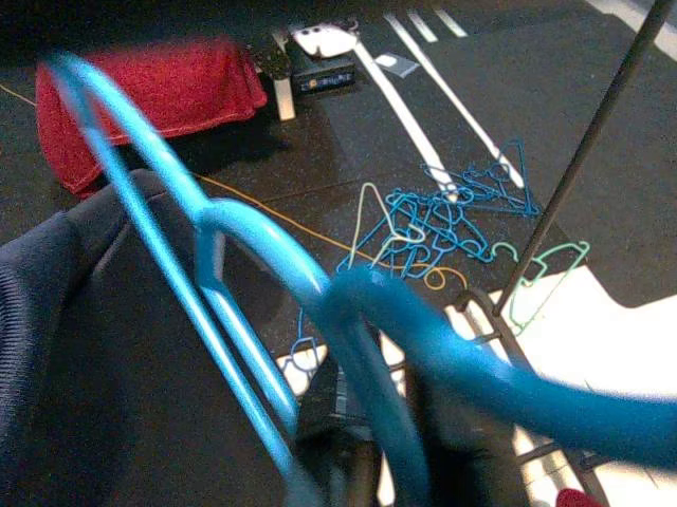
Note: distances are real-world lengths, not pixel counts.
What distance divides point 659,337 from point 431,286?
51.5 cm

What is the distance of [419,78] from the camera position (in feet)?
4.919

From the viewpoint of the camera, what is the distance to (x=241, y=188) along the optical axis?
119.7 centimetres

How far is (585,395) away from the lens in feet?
0.210

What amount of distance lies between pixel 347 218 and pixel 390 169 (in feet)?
0.726

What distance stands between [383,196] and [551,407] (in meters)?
1.130

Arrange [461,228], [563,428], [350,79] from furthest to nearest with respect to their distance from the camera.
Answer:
[350,79], [461,228], [563,428]

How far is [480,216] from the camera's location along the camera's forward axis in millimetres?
1134

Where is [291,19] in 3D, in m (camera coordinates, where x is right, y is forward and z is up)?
(-0.008, 0.068, 0.037)

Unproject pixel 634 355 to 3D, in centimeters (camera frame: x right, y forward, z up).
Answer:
(63.9, 93.0, -22.6)

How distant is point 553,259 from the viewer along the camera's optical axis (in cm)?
106.2

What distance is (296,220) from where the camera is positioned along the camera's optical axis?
112.9cm

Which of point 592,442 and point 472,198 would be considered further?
point 472,198

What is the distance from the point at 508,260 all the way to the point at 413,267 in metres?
0.238

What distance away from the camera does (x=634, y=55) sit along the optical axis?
17.95 inches

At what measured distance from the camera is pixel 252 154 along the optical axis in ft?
4.183

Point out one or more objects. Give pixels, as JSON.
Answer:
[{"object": "blue hanger", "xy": [277, 248]}]

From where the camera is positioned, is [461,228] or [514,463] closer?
[514,463]
